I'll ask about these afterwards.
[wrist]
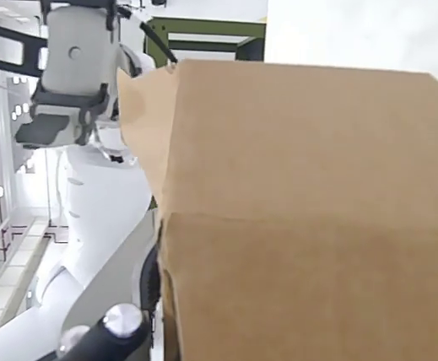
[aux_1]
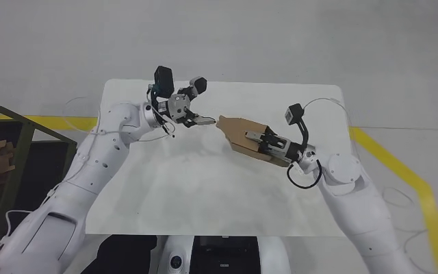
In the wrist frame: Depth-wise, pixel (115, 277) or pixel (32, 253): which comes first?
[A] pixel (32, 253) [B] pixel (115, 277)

B

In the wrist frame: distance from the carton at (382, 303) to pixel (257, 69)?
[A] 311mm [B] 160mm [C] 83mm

C

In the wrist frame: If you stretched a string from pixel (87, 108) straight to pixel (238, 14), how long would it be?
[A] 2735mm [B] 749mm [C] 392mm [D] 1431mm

A

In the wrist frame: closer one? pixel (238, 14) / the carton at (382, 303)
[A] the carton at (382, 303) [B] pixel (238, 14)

A

